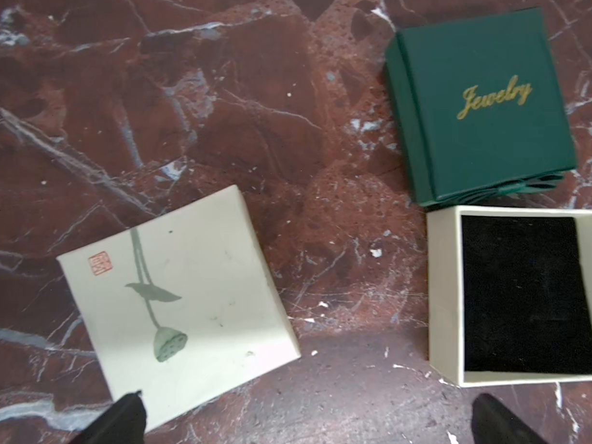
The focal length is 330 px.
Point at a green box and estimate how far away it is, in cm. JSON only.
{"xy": [474, 90], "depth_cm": 16.8}
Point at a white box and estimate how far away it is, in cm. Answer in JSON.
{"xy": [446, 251], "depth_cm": 17.4}
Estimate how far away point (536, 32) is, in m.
0.175
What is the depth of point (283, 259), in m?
0.186
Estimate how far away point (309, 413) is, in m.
0.183
